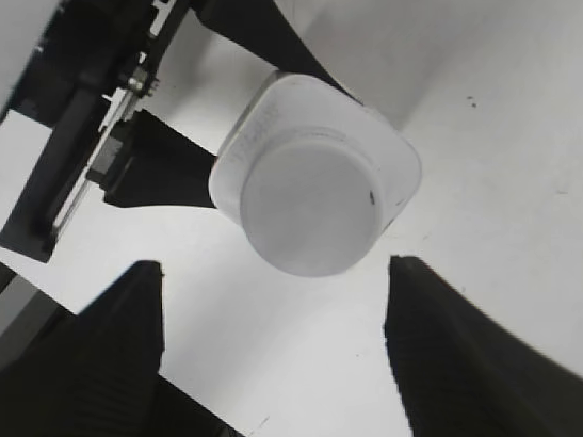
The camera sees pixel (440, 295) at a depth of 0.100m.
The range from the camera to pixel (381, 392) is 0.296m.
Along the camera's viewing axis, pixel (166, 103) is 0.261m out.
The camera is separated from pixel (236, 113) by 0.259m.
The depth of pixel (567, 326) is 0.275m.
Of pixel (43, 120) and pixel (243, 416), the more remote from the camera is pixel (243, 416).
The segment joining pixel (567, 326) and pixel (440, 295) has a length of 0.212m.
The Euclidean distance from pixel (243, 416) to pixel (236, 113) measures 0.173m.
